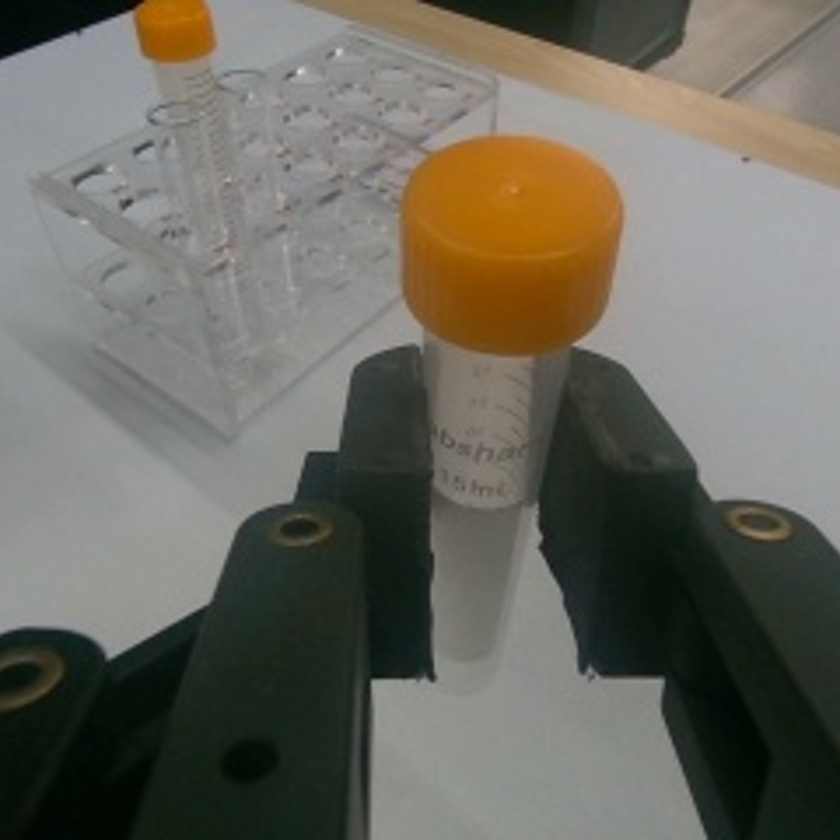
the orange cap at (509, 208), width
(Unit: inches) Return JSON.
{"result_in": 0.7}
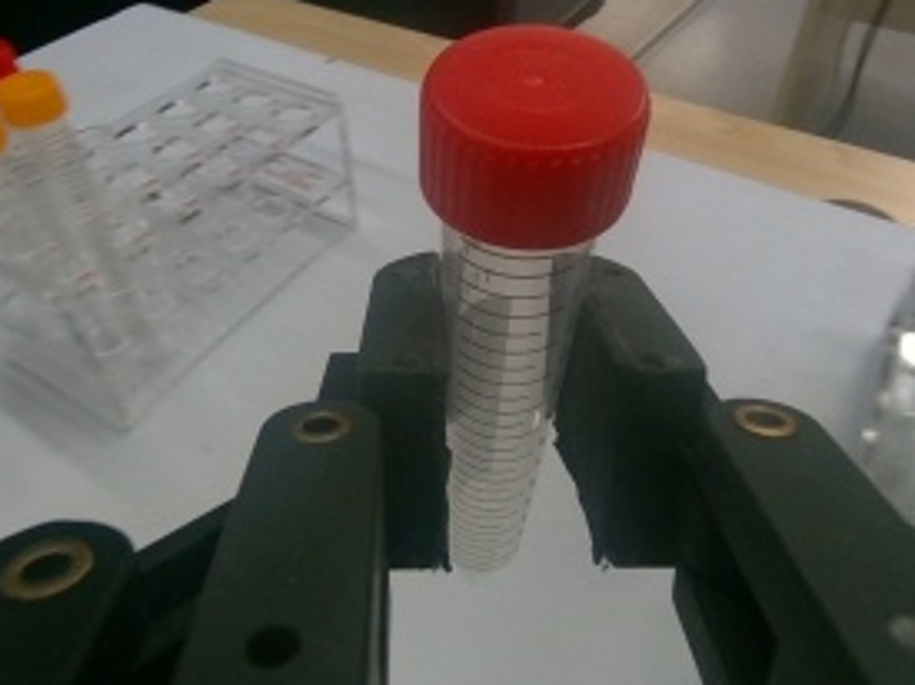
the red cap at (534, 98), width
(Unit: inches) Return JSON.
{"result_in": 0.8}
